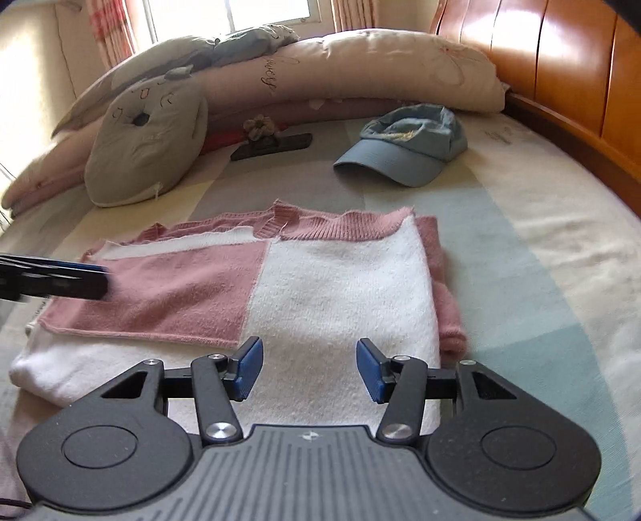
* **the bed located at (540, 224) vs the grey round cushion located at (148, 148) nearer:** the bed
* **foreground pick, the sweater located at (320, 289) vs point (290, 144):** the sweater located at (320, 289)
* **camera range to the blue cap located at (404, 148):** 38 centimetres
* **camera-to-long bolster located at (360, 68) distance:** 54 centimetres
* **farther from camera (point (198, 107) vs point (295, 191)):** point (198, 107)
